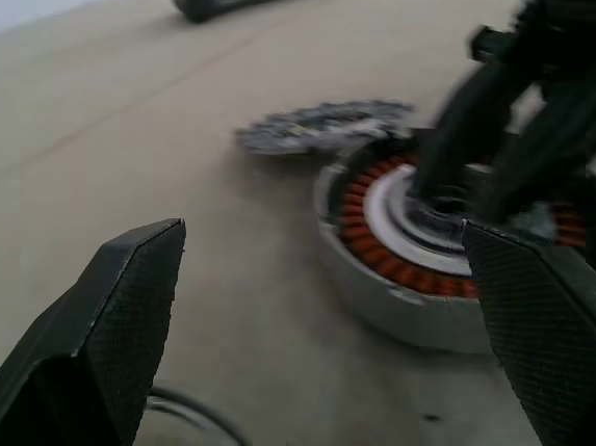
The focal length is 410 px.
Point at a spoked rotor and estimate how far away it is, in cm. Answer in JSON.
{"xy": [324, 126], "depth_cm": 21.1}
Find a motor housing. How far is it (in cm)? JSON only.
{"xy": [390, 258], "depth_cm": 12.6}
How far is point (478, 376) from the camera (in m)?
0.11
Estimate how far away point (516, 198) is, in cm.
12.0
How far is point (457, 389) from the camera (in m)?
0.11
